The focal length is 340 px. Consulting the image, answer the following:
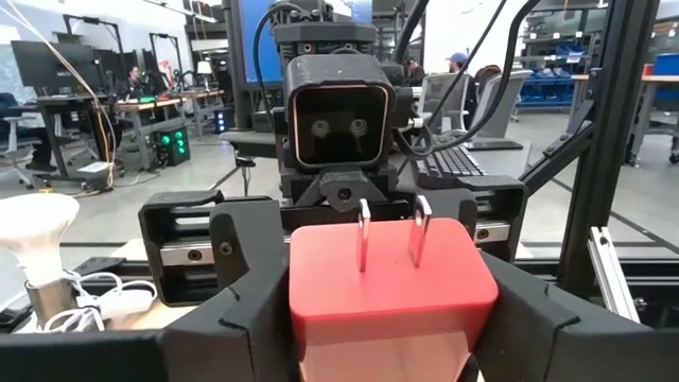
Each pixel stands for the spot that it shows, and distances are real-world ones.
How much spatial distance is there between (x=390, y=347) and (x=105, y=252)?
284.2 cm

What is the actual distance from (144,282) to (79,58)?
4252mm

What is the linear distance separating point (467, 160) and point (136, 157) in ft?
14.598

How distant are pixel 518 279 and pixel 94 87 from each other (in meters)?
4.647

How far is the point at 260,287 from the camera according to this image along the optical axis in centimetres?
7.5

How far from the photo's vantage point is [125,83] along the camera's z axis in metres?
4.134

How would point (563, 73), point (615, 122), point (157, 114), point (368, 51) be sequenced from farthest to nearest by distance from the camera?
1. point (563, 73)
2. point (157, 114)
3. point (615, 122)
4. point (368, 51)

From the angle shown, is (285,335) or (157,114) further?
(157,114)

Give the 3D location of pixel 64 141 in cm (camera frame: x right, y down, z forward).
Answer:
(-309.0, -58.9, 378.0)

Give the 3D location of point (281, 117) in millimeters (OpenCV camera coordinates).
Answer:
(-47, -60, 269)

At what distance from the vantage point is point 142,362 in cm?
3.6

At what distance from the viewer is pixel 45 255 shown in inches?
15.11

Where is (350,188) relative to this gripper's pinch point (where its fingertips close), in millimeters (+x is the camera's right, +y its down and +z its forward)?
(-6, -22, 59)

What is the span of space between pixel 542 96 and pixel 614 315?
617.1cm

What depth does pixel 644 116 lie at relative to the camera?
3581 mm

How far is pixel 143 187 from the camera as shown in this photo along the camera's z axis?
142.80 inches

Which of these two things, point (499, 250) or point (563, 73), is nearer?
point (499, 250)

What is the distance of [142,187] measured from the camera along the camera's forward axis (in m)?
3.630

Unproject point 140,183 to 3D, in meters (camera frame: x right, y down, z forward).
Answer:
(-2.215, -0.128, 3.753)

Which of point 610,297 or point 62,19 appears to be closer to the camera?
point 610,297

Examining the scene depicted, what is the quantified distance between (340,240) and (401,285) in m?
0.019

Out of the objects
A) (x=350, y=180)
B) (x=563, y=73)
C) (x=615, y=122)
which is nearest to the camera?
(x=350, y=180)

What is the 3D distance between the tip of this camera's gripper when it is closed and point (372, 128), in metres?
0.078

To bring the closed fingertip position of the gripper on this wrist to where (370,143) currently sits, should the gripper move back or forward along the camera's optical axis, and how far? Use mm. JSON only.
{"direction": "forward", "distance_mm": 64}

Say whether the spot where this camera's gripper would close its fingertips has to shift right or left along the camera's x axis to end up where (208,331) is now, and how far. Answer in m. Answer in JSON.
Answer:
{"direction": "left", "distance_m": 0.032}

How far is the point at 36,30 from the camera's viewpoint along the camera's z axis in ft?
11.087

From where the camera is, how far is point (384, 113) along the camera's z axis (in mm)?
164
